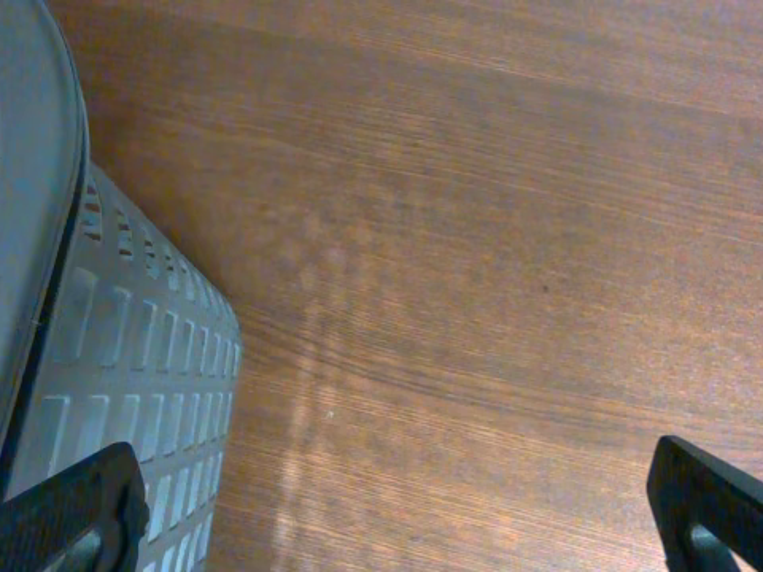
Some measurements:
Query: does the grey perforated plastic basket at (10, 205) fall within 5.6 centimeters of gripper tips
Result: No
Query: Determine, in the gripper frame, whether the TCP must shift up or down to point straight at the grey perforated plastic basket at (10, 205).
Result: Up
